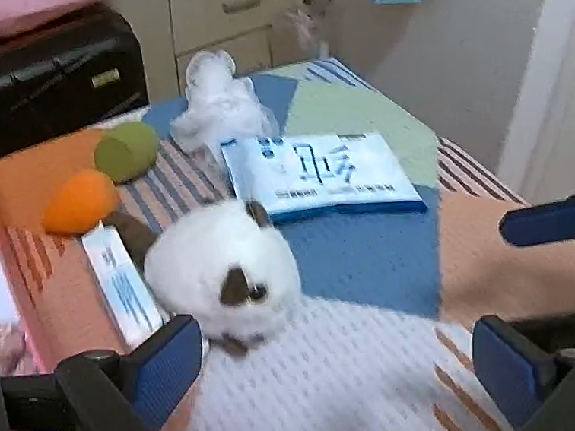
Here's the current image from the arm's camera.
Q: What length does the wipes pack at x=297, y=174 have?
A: About 11.8 centimeters.
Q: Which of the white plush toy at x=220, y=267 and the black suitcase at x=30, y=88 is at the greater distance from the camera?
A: The black suitcase.
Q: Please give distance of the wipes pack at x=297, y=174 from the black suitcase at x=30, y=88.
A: About 60.8 centimeters.
